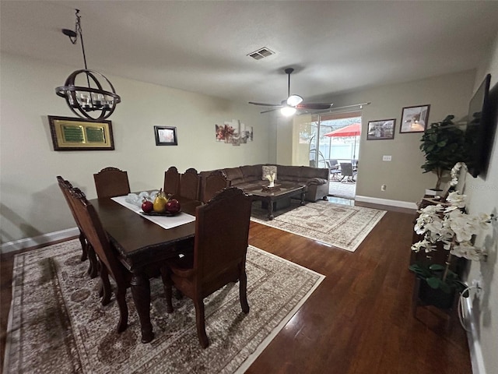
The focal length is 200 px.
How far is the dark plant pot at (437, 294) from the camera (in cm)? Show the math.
Edges: (418, 289), (454, 301)
Actual span: about 30.2 cm
Span in the image = sqrt((454 - 418)^2 + (301 - 289)^2) = 38 px
Distance from the camera = focal length * actual span / span in the image = 200 * 30.2 / 38 = 158.9 cm
